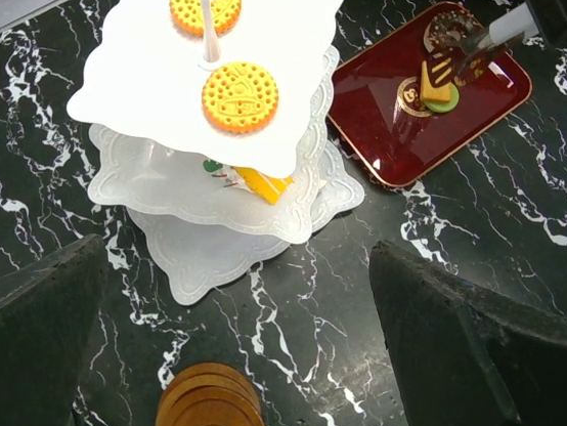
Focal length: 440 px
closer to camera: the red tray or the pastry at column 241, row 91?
the pastry
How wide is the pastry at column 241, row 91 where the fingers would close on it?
1.9 inches
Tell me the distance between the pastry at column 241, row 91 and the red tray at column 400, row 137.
13.0 inches
